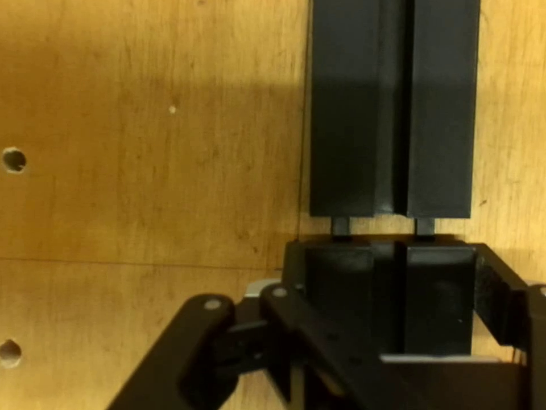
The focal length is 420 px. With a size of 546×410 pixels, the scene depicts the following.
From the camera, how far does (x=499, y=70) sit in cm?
16.7

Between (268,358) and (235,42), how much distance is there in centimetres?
12.3

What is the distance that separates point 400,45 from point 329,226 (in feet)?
0.255

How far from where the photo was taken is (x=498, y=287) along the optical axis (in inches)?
5.16

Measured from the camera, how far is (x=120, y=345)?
18.4cm

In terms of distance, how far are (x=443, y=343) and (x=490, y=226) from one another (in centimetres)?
5.6

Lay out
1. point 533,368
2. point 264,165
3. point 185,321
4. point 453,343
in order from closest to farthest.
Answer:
point 533,368 → point 185,321 → point 453,343 → point 264,165

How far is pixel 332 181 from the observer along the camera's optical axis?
160 mm

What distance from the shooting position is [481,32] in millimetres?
167

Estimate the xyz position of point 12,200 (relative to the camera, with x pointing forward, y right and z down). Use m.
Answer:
(0.182, -0.107, -0.002)

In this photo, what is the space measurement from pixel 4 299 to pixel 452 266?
0.183m

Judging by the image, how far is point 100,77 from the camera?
17.7 cm

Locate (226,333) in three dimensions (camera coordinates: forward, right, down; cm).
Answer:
(10.8, -1.2, 3.3)

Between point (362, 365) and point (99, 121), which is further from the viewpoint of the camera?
point (99, 121)

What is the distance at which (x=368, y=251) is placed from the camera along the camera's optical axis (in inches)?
5.99

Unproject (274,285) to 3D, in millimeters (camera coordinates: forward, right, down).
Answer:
(124, 1, 24)

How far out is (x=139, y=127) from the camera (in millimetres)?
177

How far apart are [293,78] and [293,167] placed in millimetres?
37

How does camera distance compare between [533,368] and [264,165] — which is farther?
[264,165]

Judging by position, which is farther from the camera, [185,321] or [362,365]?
[185,321]

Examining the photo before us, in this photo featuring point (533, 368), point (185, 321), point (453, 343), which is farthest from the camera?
point (453, 343)

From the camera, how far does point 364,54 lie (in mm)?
157

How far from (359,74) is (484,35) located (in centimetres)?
5.9
